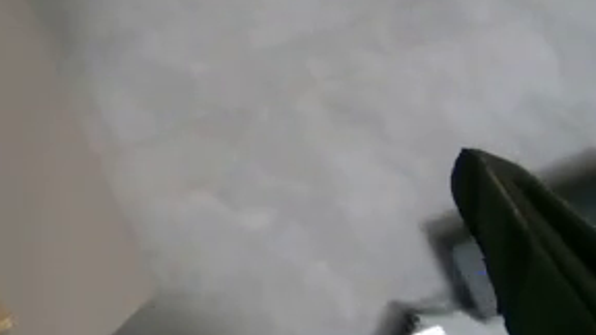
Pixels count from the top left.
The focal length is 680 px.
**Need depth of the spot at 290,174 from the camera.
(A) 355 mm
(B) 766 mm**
B

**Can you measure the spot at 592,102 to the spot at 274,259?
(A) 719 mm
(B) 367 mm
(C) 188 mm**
B

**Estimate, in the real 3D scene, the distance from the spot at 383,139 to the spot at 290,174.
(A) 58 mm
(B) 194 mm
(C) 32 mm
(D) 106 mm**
D

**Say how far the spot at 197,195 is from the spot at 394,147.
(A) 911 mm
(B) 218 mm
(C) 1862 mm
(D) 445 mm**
B

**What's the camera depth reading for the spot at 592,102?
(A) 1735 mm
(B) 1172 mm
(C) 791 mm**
C

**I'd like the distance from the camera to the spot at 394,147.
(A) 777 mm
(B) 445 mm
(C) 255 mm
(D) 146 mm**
A

